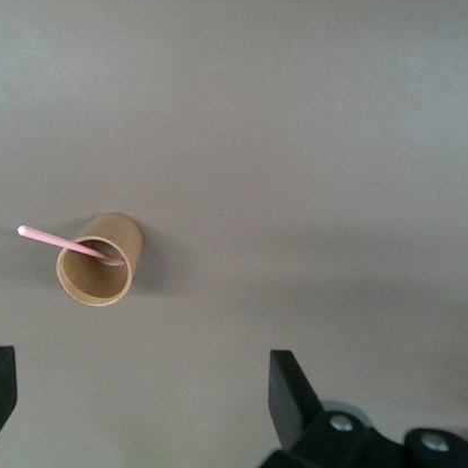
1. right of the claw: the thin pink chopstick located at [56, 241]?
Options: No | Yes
No
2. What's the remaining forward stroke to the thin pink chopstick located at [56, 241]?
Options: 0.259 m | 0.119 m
0.259 m
